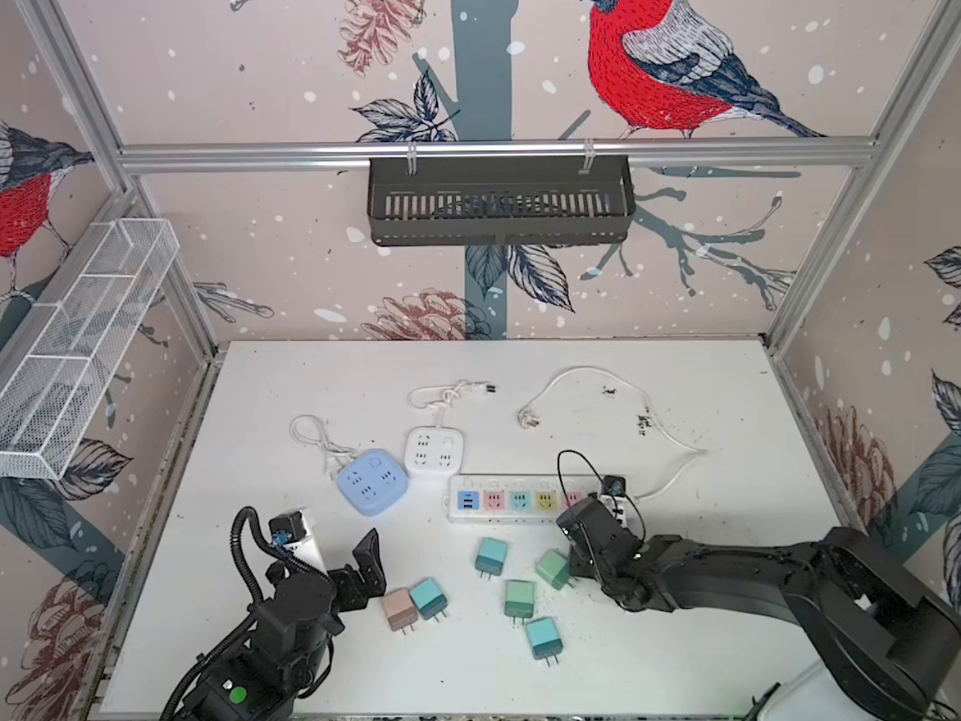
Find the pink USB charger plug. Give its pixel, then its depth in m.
(399, 610), 0.862 m
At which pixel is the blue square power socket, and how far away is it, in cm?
(375, 481), 100.1 cm
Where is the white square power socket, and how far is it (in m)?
(429, 449), 1.039 m
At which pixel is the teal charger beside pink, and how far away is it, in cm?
(429, 598), 87.4 cm
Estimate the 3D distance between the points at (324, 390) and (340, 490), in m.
0.240
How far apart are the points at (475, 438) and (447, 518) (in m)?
0.175
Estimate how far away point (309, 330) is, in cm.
126.2
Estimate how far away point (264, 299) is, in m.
1.203
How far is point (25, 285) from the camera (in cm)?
78.8
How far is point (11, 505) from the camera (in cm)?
75.8
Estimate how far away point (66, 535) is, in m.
0.854
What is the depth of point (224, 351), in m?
1.243
